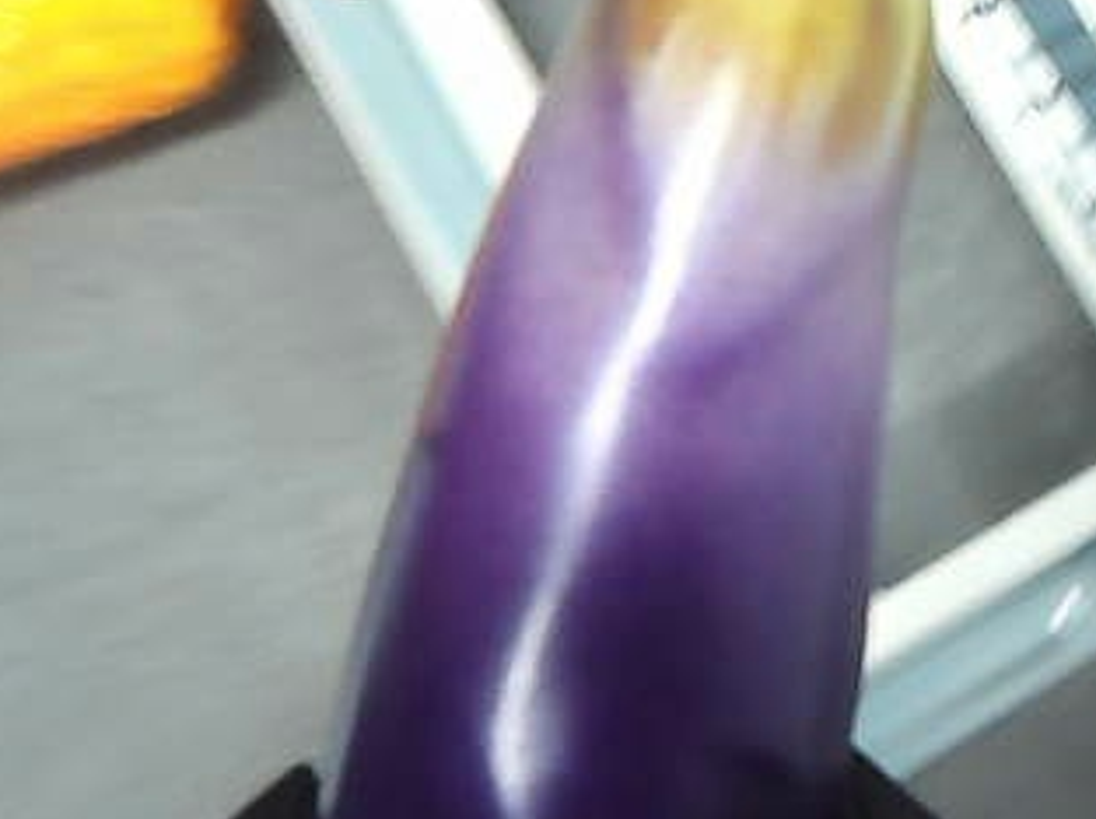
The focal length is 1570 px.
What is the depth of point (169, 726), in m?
0.35
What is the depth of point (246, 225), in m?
0.37
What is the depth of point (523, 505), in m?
0.09
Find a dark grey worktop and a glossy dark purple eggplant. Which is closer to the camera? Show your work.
Dark grey worktop: at (85, 442), depth ≈ 35.7 cm
Glossy dark purple eggplant: at (642, 614), depth ≈ 9.0 cm
Depths: 9.0 < 35.7
Closer: glossy dark purple eggplant
